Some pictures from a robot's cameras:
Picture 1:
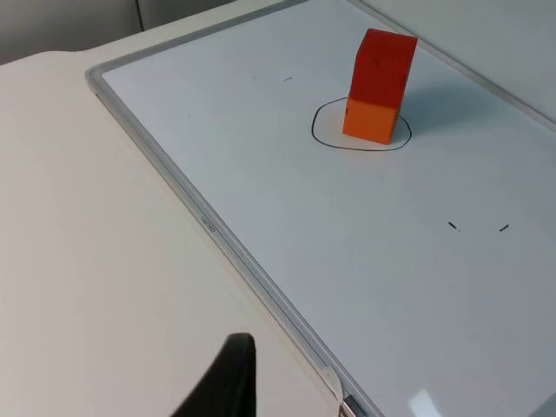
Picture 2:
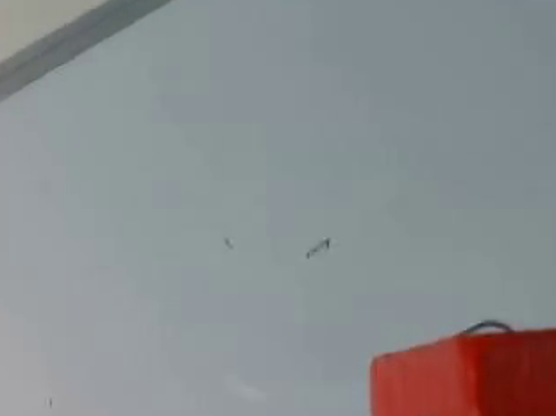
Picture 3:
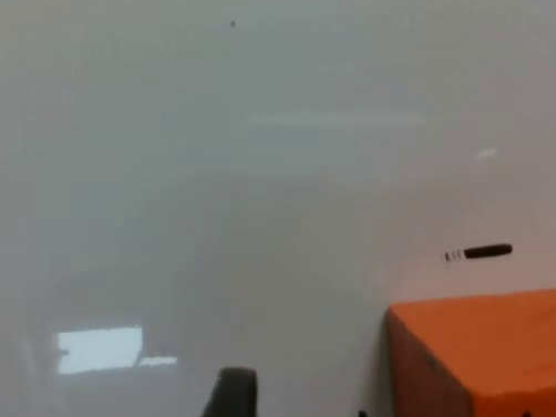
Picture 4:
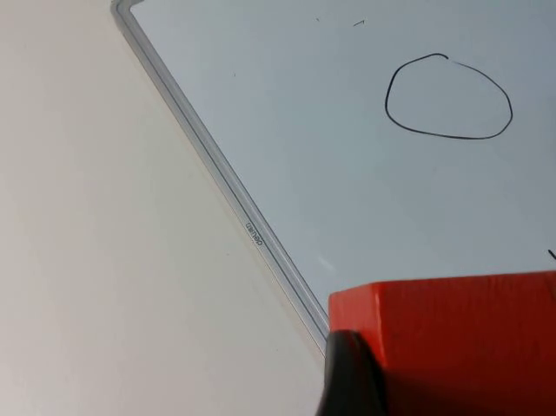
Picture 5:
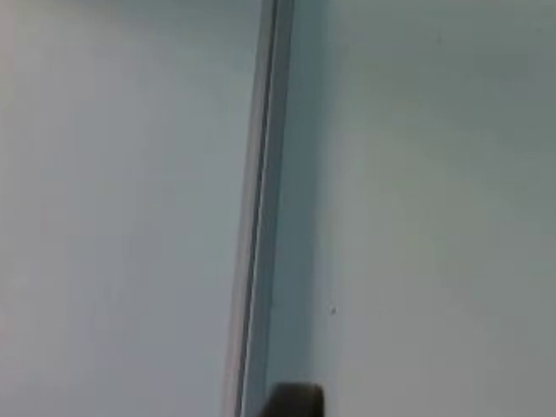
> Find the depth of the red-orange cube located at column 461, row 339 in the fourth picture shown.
Depth: 4.2 inches.
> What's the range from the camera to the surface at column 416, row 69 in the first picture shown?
Close to 26.1 inches.
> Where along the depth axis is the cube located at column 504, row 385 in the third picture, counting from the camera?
Looks like 3.6 inches.
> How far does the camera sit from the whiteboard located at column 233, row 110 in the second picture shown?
The whiteboard located at column 233, row 110 in the second picture shown sits about 19.9 inches away.
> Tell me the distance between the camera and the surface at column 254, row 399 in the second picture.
I'd estimate 17.9 inches.
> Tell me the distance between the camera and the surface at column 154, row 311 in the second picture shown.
The camera is 18.4 inches from the surface at column 154, row 311 in the second picture shown.
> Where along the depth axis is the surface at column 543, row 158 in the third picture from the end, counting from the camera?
Close to 5.5 inches.
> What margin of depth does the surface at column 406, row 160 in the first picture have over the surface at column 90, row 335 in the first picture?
5.1 inches, approximately.
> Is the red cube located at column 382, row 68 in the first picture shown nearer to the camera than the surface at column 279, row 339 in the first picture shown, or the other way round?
The surface at column 279, row 339 in the first picture shown is nearer the lens.
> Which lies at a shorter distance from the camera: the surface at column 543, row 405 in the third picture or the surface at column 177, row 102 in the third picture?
The surface at column 543, row 405 in the third picture is closest.
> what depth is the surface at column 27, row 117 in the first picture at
Looks like 23.7 inches.
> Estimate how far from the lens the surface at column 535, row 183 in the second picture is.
I'd say 19.4 inches.
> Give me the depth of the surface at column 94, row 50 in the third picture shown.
It's about 5.2 inches away.
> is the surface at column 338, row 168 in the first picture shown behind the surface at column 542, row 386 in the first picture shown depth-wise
yes
